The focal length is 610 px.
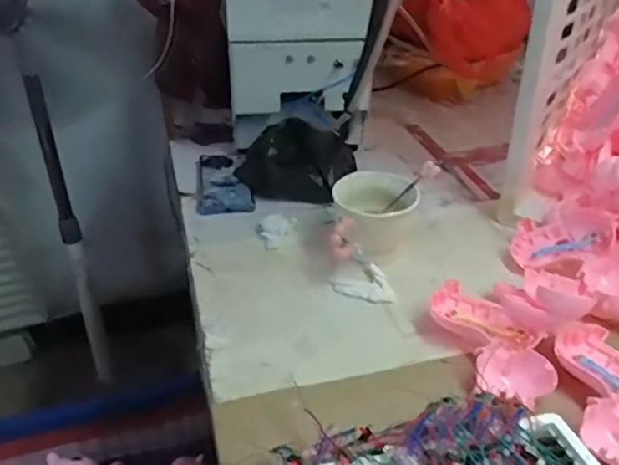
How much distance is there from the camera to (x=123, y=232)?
142.8cm

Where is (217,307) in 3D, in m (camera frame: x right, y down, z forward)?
(-0.108, 0.088, 0.716)

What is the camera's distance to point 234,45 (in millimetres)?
874

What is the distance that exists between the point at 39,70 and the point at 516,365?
91.3cm

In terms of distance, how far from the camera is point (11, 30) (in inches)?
38.73

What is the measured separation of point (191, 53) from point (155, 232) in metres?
0.463

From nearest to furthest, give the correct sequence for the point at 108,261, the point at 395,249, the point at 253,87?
the point at 395,249, the point at 253,87, the point at 108,261

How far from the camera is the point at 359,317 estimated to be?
0.675 meters

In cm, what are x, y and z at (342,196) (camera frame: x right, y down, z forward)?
(4.1, -4.5, 77.3)

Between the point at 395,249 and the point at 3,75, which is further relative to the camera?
the point at 3,75

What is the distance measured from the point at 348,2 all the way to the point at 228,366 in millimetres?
625

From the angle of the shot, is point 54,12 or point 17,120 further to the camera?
point 17,120

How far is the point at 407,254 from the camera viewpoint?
0.782 metres

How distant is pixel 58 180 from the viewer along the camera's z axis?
1252 mm

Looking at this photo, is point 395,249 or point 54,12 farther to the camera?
point 54,12

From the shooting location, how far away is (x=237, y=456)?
20.75 inches

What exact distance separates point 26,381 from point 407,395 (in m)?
1.544

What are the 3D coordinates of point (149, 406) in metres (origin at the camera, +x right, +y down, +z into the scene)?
(-0.260, 0.283, 0.994)

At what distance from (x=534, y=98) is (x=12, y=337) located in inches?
57.85

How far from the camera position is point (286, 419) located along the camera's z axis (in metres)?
0.544

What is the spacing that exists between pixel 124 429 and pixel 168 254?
60.3cm

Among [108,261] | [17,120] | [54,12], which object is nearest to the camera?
[54,12]

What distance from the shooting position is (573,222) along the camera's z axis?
2.516 ft
